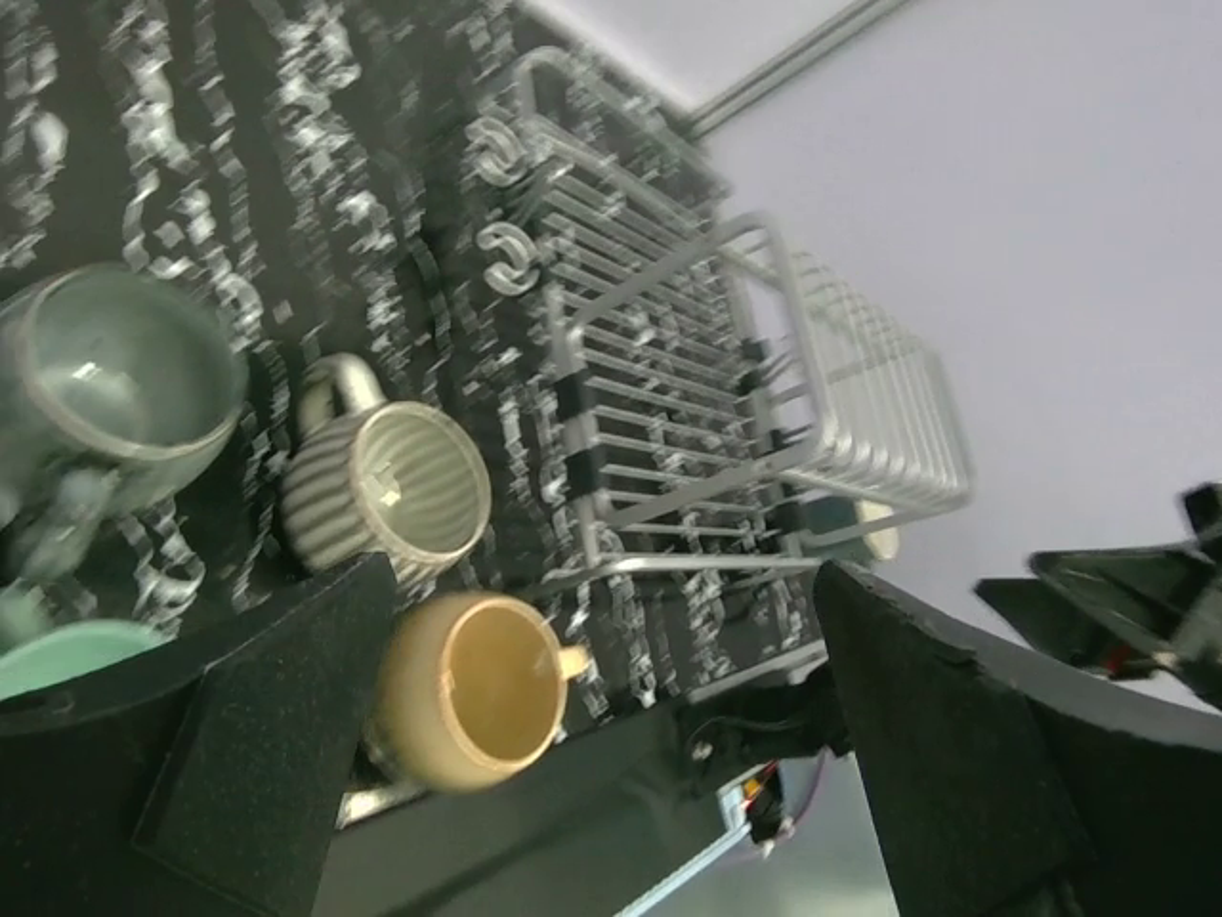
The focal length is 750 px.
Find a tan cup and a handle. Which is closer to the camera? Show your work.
Tan cup: pixel (472, 692), depth ≈ 42.2 cm
Handle: pixel (346, 373), depth ≈ 38.4 cm
Depths: 38.4 < 42.2
Answer: handle
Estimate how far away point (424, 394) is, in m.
0.507
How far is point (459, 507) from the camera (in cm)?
42.8
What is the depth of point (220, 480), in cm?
38.5
